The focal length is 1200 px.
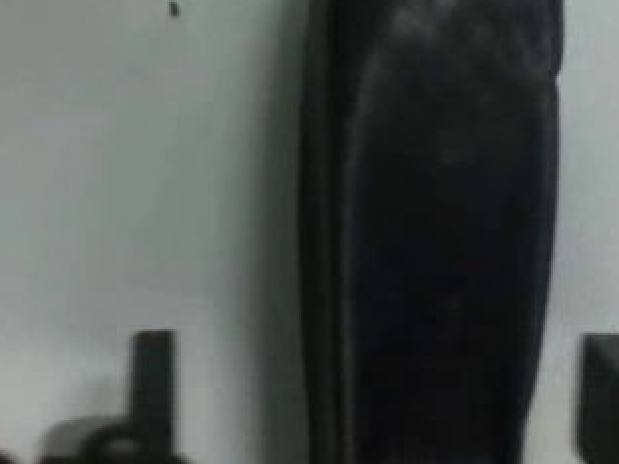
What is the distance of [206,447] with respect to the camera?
0.233 metres

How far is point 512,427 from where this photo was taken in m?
0.208

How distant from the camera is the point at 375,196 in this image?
20.3 centimetres

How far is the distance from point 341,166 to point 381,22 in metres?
0.025

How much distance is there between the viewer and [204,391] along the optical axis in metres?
0.233

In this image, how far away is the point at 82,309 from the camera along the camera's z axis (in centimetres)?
23.0

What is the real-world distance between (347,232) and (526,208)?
0.030 meters

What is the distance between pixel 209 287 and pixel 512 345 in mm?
59

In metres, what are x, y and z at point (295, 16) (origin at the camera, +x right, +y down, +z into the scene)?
(-0.003, -0.042, 0.231)

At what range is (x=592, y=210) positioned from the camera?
23.9cm

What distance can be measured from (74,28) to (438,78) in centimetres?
7.2

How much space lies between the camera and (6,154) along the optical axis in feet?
0.744

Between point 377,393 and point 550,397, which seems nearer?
point 377,393

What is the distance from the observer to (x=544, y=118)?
0.207 meters

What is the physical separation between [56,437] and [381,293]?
0.072 metres

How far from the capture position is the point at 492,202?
0.205 metres

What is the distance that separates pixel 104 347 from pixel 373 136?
69 mm

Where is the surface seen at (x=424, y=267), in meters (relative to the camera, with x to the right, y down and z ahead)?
(0.019, 0.006, 0.204)

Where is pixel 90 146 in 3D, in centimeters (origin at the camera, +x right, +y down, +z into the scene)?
(-4.2, -1.6, 22.8)
